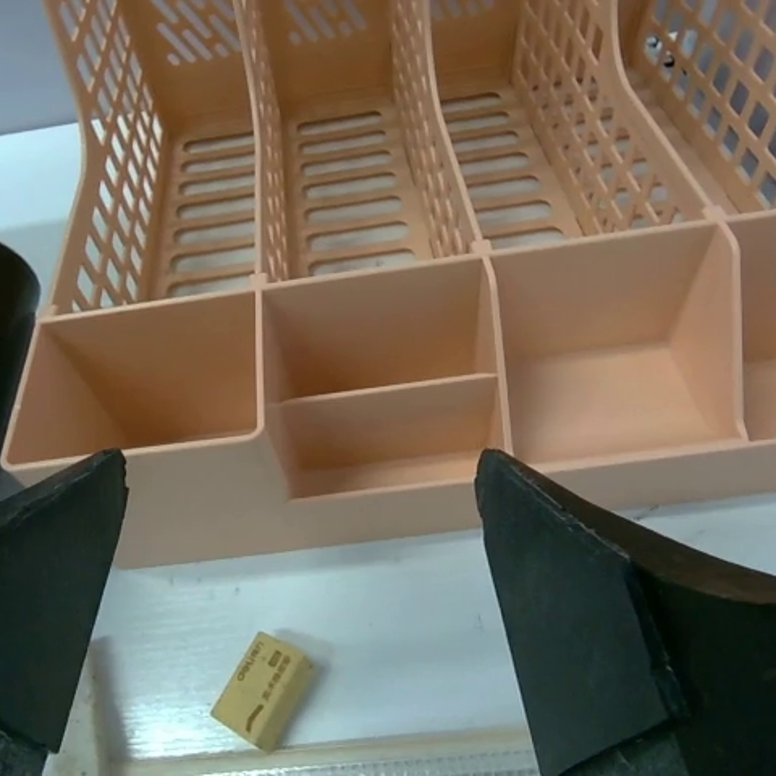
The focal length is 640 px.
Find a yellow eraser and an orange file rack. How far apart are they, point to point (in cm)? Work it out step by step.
Yellow eraser: pixel (262, 691), depth: about 21.3 cm
Orange file rack: pixel (372, 404), depth: about 22.9 cm
Gap across the image: about 10.3 cm
Depth gap = 22.9 - 21.3 = 1.6 cm
Distance = sqrt(gap across the image^2 + depth gap^2) = sqrt(10.3^2 + 1.6^2) = 10.4 cm
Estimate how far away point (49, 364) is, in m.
0.228
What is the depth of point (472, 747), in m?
0.206
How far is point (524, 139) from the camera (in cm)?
39.2
